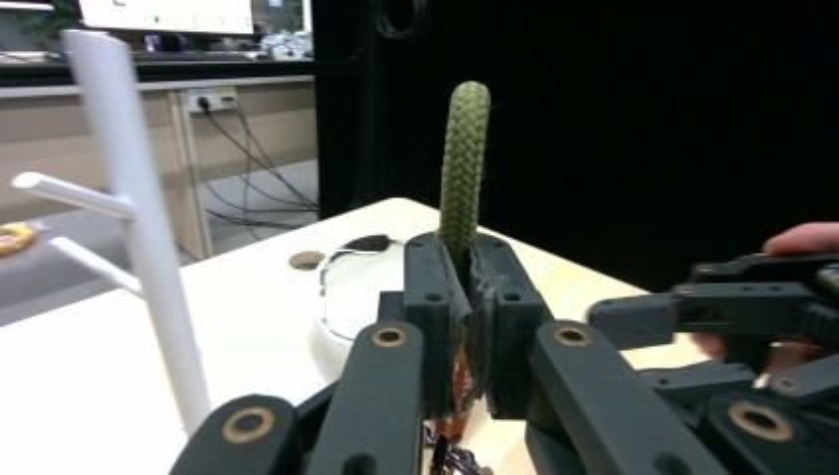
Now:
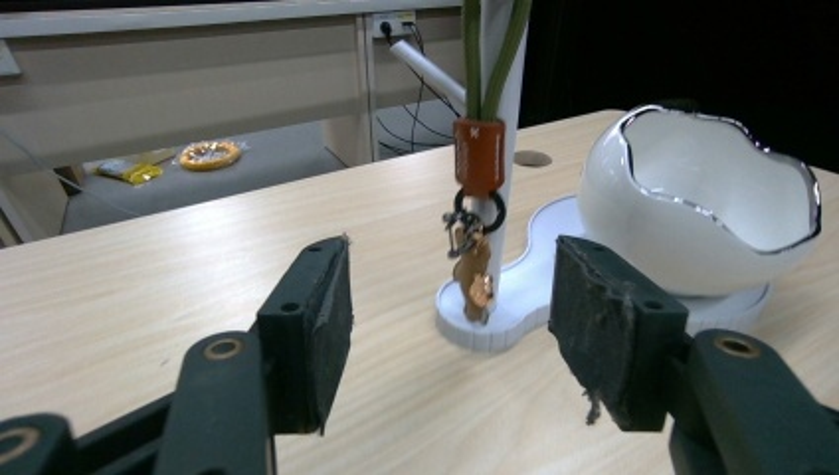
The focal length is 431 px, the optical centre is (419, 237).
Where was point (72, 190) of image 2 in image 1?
out of view
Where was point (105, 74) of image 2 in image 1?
out of view
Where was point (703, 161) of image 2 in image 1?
hidden
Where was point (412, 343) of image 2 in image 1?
out of view
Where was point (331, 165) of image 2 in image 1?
hidden
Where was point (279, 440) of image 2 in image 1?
out of view
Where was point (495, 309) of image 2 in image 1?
hidden
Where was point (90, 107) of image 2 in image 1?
out of view
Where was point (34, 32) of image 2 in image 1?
out of view
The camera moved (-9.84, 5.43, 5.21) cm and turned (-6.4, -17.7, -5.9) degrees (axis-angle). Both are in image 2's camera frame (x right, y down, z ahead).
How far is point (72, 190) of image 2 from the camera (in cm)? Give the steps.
Match in image 1: out of view, so can't triangulate
Estimated depth ≈ 182.9 cm
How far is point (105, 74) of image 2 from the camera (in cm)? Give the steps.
Match in image 1: out of view, so can't triangulate
Estimated depth ≈ 123.4 cm
